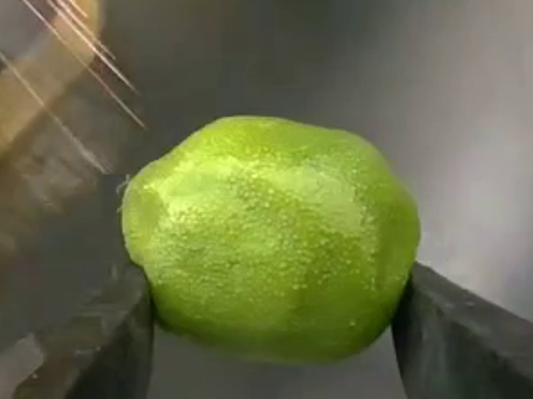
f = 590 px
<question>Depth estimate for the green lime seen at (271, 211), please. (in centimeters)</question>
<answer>~9.3 centimetres</answer>
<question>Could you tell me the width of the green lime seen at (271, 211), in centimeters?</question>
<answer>~5.2 centimetres</answer>
